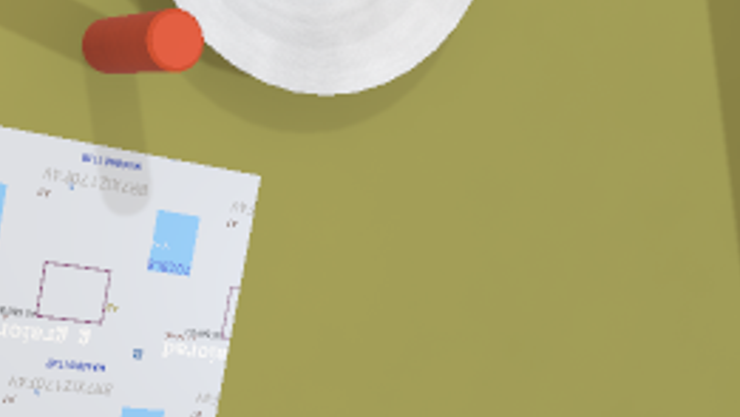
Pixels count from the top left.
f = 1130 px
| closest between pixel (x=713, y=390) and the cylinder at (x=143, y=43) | The cylinder at (x=143, y=43). |
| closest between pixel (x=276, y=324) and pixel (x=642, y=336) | Pixel (x=276, y=324). |
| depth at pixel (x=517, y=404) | 559 mm. |
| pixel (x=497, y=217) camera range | 539 mm. |
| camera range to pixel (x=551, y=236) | 558 mm. |
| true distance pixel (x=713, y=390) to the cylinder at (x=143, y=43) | 398 mm. |
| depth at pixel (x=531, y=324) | 558 mm. |
